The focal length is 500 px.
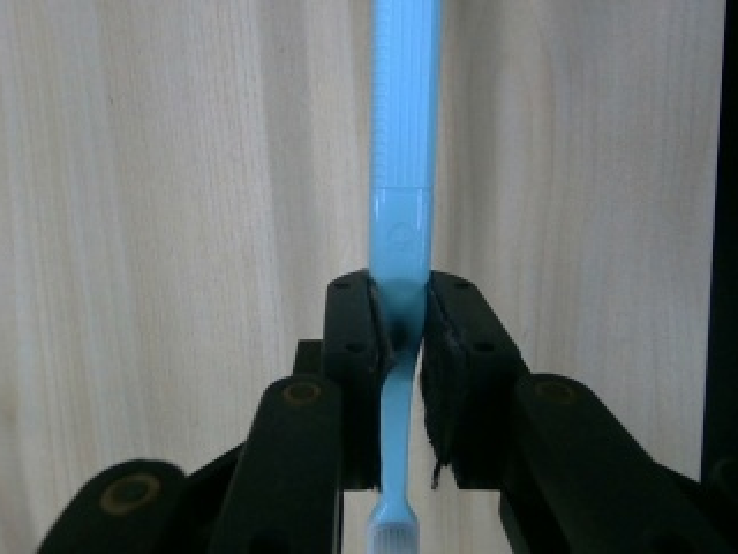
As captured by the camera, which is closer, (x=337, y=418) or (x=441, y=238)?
(x=337, y=418)

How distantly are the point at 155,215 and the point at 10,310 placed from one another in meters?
0.065

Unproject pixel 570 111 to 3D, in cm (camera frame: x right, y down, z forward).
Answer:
(6.1, -5.0, 15.3)

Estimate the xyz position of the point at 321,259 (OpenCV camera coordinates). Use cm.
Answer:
(-1.5, -0.6, 16.4)

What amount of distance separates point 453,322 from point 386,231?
1.8 cm

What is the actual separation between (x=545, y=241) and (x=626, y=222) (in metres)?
0.025

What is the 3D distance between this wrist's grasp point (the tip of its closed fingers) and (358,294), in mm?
34

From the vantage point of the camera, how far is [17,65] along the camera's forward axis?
0.159 m

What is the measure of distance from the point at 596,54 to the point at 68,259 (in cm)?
18.2

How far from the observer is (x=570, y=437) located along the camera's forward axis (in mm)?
60

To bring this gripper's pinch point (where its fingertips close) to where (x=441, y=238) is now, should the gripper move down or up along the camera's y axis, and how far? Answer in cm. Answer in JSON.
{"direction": "up", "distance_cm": 2.0}

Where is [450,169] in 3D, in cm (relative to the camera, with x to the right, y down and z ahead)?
(2.6, -3.4, 15.7)

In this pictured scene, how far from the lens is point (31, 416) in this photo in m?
0.178

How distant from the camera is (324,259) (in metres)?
0.164

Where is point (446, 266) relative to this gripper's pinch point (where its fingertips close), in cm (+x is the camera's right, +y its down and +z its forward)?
(1.8, -1.1, 4.8)

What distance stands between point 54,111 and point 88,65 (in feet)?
0.063

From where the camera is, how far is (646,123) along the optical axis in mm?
152

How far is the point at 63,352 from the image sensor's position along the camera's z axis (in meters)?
0.174

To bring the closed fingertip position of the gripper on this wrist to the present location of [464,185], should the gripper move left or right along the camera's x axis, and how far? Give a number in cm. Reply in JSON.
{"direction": "right", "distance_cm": 2.3}

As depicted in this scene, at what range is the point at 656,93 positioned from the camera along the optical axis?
15.1 cm

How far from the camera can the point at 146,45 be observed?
156mm

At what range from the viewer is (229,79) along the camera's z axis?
0.514 ft

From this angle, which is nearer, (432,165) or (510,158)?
(432,165)

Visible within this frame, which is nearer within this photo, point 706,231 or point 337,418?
point 337,418
